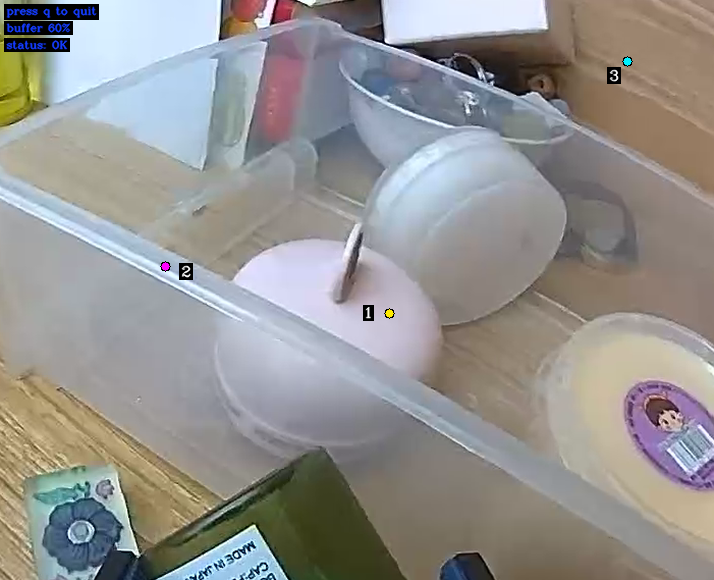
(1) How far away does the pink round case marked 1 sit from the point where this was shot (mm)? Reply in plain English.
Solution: Looks like 159 mm.
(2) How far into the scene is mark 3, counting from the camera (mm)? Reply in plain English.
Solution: Its depth is about 283 mm.
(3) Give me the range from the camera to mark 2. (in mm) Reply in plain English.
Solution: The camera is 111 mm from mark 2.
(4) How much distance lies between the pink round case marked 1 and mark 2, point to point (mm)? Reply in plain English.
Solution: I'd say 65 mm.
